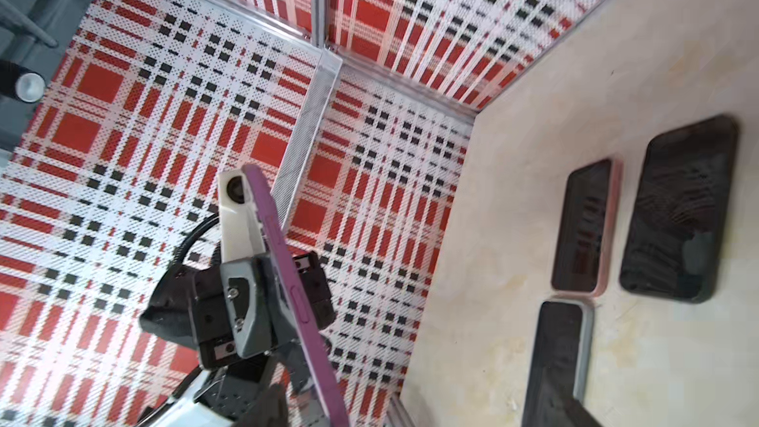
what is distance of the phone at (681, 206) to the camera The phone at (681, 206) appears at a camera distance of 277 millimetres.
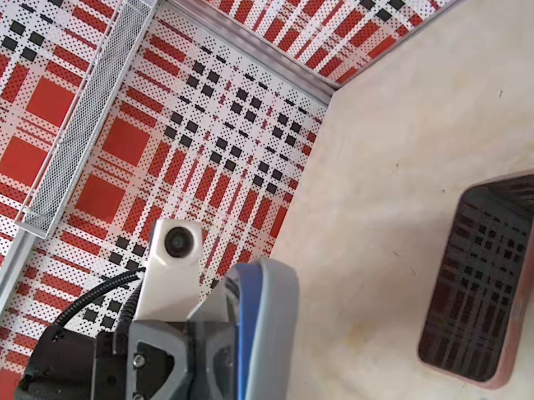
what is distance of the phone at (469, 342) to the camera The phone at (469, 342) appears at a camera distance of 268 millimetres.
